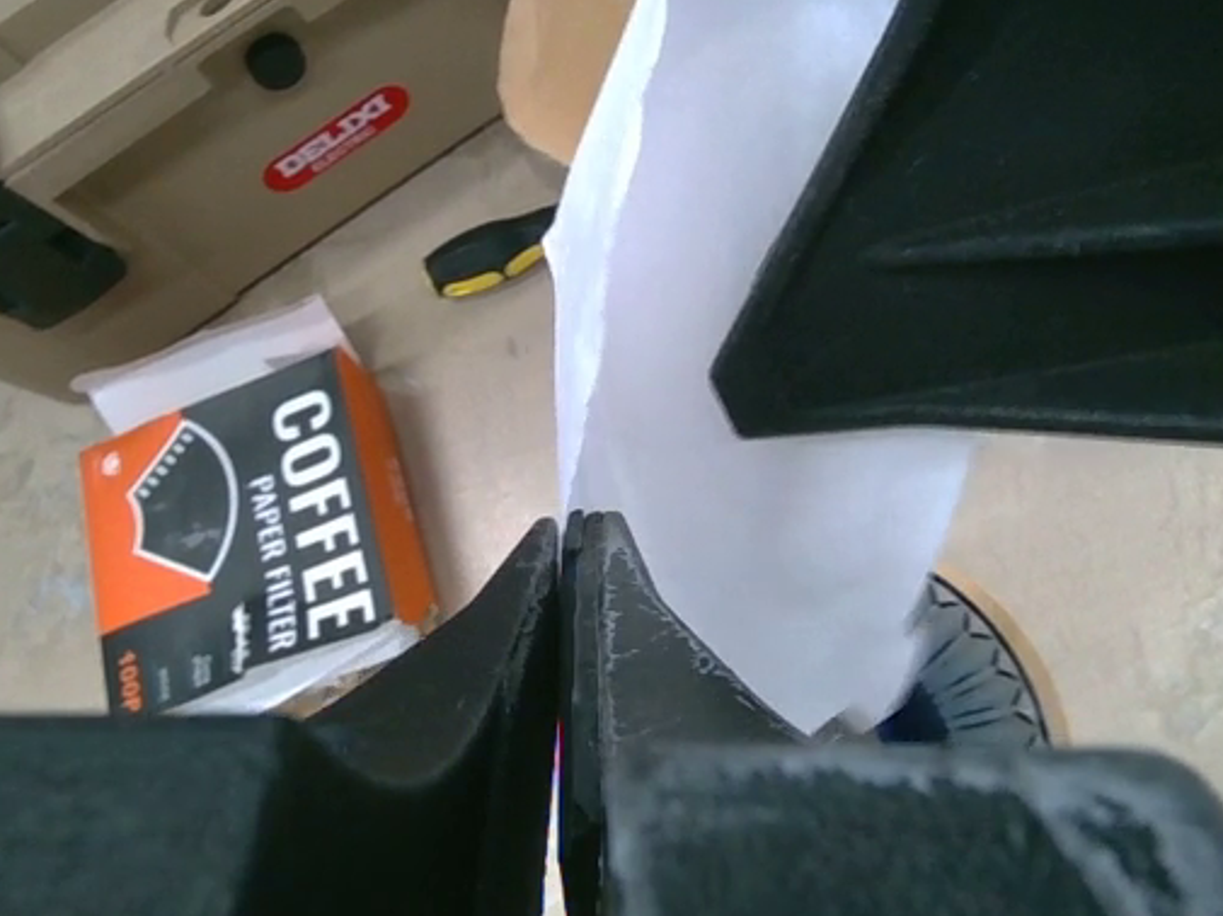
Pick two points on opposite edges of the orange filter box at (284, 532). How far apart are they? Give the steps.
Real size ≈ 13.9 cm
Endpoints: (94, 582), (408, 501)
Apparent size = √((408 - 94)² + (582 - 501)²) = 324 px
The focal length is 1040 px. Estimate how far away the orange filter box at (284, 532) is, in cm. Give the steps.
Distance from the camera = focal length · real size / apparent size = 1040 · 13.9 / 324 = 44.6 cm
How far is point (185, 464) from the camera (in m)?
0.46
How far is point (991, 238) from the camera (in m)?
0.11
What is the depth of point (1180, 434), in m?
0.11
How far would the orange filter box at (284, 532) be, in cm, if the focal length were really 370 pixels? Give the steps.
Distance from the camera = focal length · real size / apparent size = 370 · 13.9 / 324 = 15.9 cm
